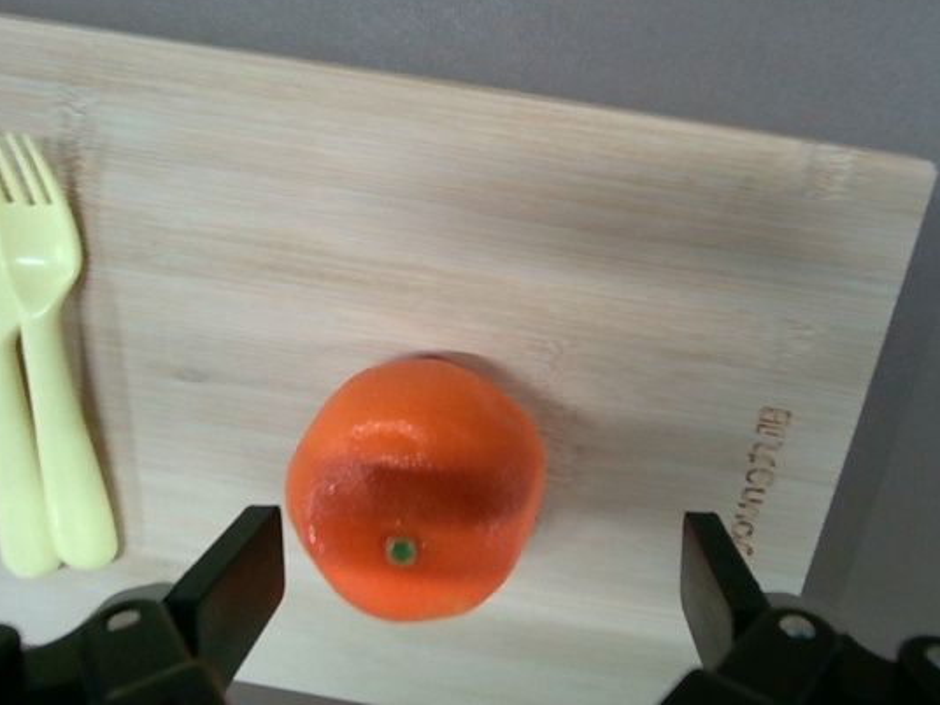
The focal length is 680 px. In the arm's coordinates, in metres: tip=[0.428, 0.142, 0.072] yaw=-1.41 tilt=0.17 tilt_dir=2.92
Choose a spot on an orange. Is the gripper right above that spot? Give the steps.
Orange: pixel (418, 469)
Where the gripper would land: (491, 509)
Gap right in the picture ≈ -0.019 m
Gap up in the picture ≈ 0.012 m
Picture right, in the arm's axes = (cos(yaw), sin(yaw)) = (cos(-1.41), sin(-1.41)) = (0.160, -0.987)
Picture up, in the arm's axes = (-sin(yaw), cos(yaw)) = (0.987, 0.160)
Move = gap right × picture right + gap up × picture up = -0.019 × (0.160, -0.987) + 0.012 × (0.987, 0.160) = (0.009, 0.021) m
Goal = tip + move = (0.428, 0.142) + (0.009, 0.021) = (0.437, 0.163) m
Length of the move = √(0.009² + 0.021²) = 0.023 m
Lined up (within 0.02 m)? 0.023 ≥ 0.02, so no
